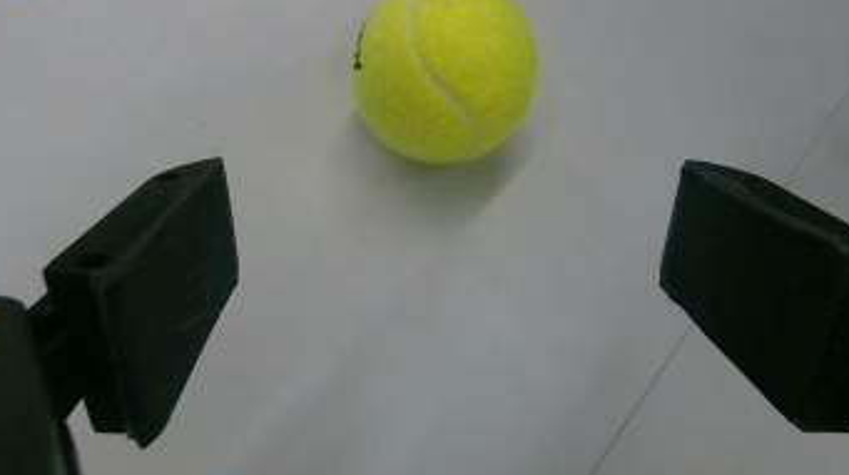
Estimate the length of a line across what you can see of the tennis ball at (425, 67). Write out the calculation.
Actual size ≈ 6.3 cm
Opposite edges: (352, 67), (536, 67)
Size in pixels = 536 − 352 = 184 px
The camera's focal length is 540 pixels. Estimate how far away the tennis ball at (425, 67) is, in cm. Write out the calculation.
Distance from the camera = focal length × actual size / size in pixels = 540 × 6.3 / 184 = 18.5 cm
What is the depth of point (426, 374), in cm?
18.2
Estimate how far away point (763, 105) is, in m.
0.259
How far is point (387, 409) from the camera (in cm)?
17.5
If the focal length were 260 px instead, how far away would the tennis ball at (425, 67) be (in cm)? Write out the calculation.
Distance from the camera = focal length × actual size / size in pixels = 260 × 6.3 / 184 = 8.9 cm
